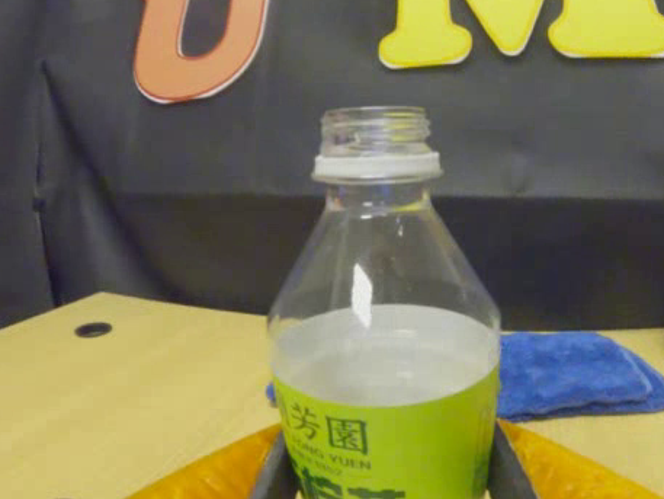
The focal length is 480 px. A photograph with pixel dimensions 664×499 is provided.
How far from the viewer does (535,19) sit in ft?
1.453

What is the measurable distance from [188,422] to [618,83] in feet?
1.904

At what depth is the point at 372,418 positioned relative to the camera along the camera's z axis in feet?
0.336

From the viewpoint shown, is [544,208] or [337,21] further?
[337,21]

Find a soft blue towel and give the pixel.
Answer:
(577,374)

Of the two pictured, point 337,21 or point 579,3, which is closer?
point 579,3

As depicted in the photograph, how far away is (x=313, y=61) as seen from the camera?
1.996 ft

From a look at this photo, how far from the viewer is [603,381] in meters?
0.348

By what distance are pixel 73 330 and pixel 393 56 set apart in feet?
2.044

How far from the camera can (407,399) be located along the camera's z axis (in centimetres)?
10.2

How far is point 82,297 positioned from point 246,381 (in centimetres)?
71.3

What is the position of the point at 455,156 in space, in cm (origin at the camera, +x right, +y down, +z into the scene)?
(14.3, -12.4, 52.4)

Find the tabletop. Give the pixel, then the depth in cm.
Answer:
[47, 415], 38.5 cm

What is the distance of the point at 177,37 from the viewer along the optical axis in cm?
73.4

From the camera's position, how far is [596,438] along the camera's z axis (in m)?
0.296

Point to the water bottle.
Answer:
(384, 371)

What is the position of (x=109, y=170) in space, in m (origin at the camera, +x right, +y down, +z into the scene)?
(-0.447, -0.167, 0.845)

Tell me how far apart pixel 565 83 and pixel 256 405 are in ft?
1.635

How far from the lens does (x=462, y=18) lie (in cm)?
49.0

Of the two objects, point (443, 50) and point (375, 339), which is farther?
point (443, 50)
